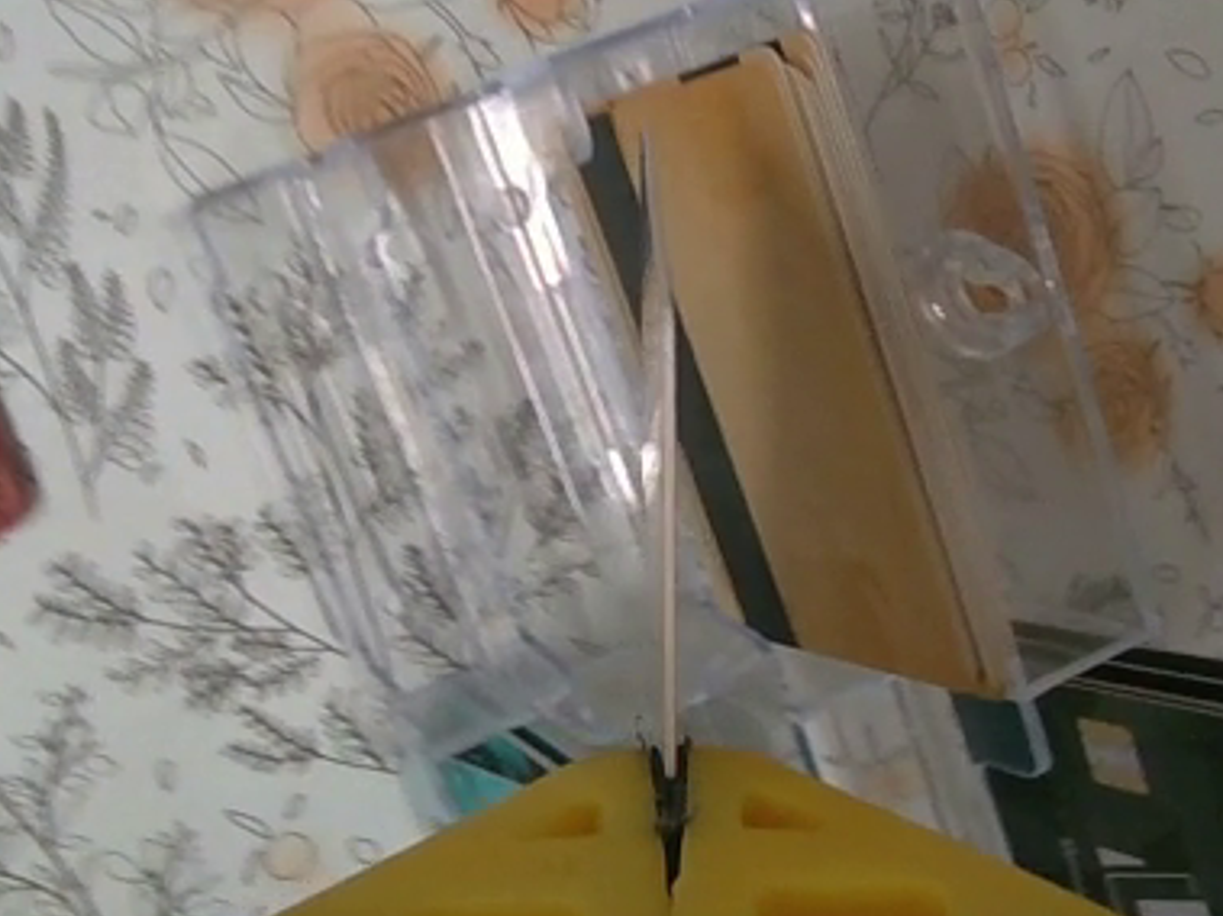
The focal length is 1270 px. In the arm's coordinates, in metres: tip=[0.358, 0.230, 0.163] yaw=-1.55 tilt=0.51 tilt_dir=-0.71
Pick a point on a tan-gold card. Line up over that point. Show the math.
Tan-gold card: pixel (821, 375)
Going straight down, the gripper lands at: (377, 484)
Offset right in the picture ~ 0.044 m
Offset up in the picture ~ 0.026 m
Picture right, in the arm's axes = (cos(yaw), sin(yaw)) = (cos(-1.55), sin(-1.55)) = (0.021, -1.000)
Picture up, in the arm's axes = (-sin(yaw), cos(yaw)) = (1.000, 0.021)
Move = offset right * picture right + offset up * picture up = 0.044 * (0.021, -1.000) + 0.026 * (1.000, 0.021) = (0.027, -0.043) m
Goal = tip + move = (0.358, 0.230) + (0.027, -0.043) = (0.385, 0.187) m
Length of the move = sqrt(0.027**2 + (-0.043)**2) = 0.051 m
Already lined up (within 0.02 m)? 0.051 >= 0.02, so no
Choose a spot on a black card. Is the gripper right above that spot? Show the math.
Black card: pixel (1192, 804)
Going straight down, the gripper lands at: (377, 484)
Offset right in the picture ~ 0.090 m
Offset up in the picture ~ -0.032 m
Picture right, in the arm's axes = (cos(yaw), sin(yaw)) = (cos(-1.55), sin(-1.55)) = (0.021, -1.000)
Picture up, in the arm's axes = (-sin(yaw), cos(yaw)) = (1.000, 0.021)
Move = offset right * picture right + offset up * picture up = 0.090 * (0.021, -1.000) + (-0.032) * (1.000, 0.021) = (-0.030, -0.091) m
Goal = tip + move = (0.358, 0.230) + (-0.030, -0.091) = (0.328, 0.139) m
Length of the move = sqrt((-0.030)**2 + (-0.091)**2) = 0.096 m
Lined up (within 0.02 m)? 0.096 >= 0.02, so no
